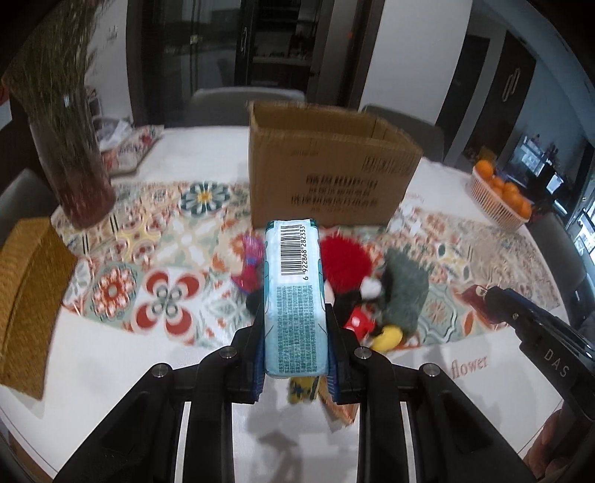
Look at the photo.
Relative to the camera, what is the 3D location of the light blue tissue pack? Give three values in cm along the axes x forward, y left, z up.
(9.4, 0.0, -1.7)
